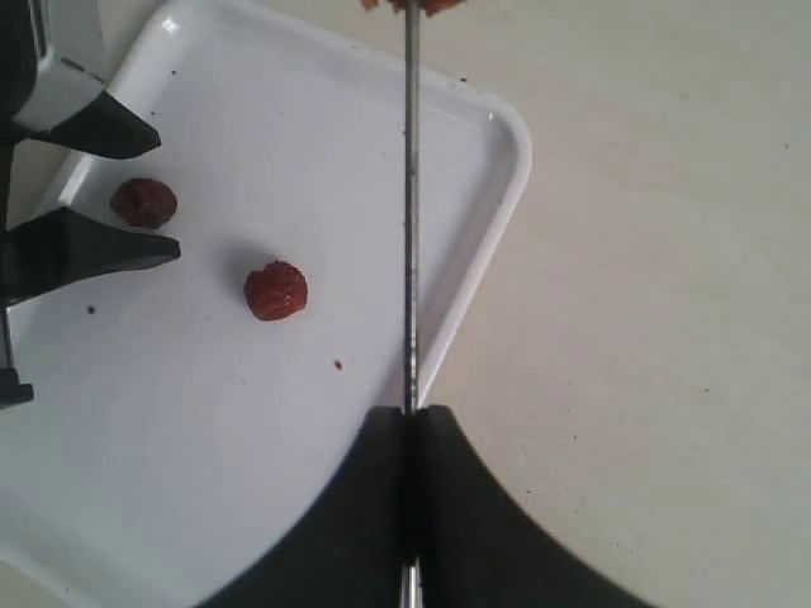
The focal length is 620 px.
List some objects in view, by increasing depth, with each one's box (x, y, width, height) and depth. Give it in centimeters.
dark red berry: [245, 261, 63, 61], 24.9 cm
white plastic tray: [0, 0, 531, 608], 26.3 cm
dark red berry: [110, 179, 67, 50], 26.7 cm

